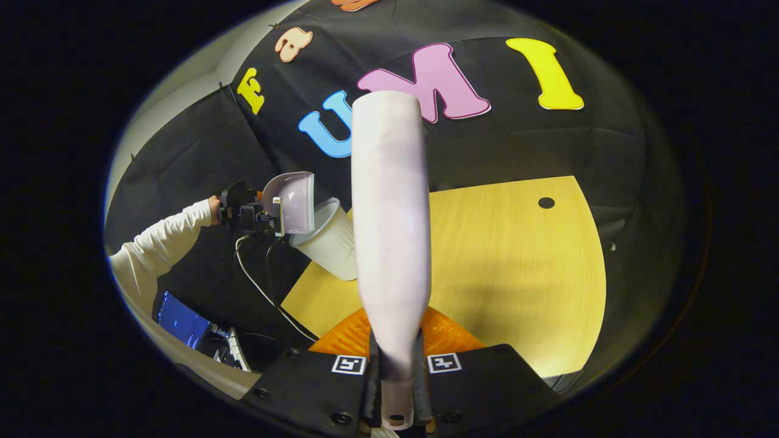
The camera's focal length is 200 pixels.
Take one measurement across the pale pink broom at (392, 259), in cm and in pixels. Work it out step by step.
True size ≈ 3.6 cm
Edge pixels: (356, 261), (430, 258)
Size in pixels = √((430 − 356)² + (261 − 258)²) = 74 px
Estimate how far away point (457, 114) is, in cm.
52.5
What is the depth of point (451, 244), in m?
0.595
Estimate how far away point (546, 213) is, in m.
0.476
